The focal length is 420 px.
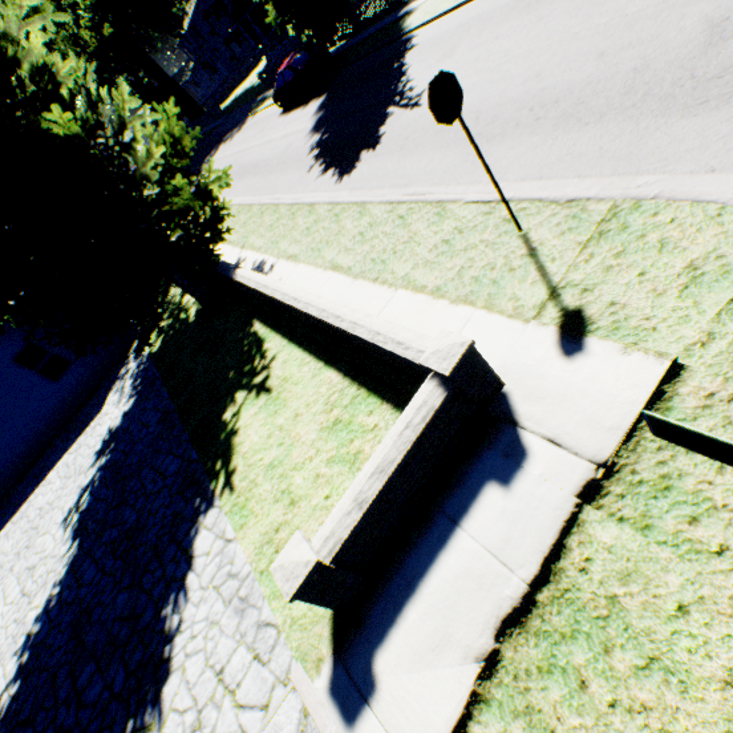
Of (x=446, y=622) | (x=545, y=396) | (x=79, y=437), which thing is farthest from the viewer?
(x=79, y=437)

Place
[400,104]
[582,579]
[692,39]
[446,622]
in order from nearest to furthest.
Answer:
[582,579] → [446,622] → [692,39] → [400,104]

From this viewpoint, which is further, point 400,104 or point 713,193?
point 400,104

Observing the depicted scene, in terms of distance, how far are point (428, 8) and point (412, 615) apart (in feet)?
66.5

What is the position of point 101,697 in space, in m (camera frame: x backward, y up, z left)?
(-6.29, -4.70, 3.75)

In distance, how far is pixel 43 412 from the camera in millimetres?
15533

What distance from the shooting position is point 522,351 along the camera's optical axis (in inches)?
187

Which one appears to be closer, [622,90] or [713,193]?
[713,193]

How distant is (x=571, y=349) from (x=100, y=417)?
14.1 meters

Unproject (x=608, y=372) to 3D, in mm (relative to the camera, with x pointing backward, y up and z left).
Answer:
(-3997, -51, -2328)

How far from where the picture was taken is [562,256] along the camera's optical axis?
5.13 metres

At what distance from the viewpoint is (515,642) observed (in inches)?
132

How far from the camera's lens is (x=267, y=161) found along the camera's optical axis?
19256 millimetres

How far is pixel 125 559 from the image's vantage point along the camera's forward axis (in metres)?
7.96

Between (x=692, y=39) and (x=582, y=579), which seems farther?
(x=692, y=39)

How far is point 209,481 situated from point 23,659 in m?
5.09

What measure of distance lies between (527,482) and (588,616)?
113cm

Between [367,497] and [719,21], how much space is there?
8095 mm

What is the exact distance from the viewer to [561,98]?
7200mm

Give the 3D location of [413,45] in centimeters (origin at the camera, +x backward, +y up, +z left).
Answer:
(-1486, 1148, -171)

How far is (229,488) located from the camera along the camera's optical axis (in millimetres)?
7128

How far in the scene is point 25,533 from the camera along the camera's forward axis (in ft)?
39.5

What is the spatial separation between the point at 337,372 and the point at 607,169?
4848 millimetres
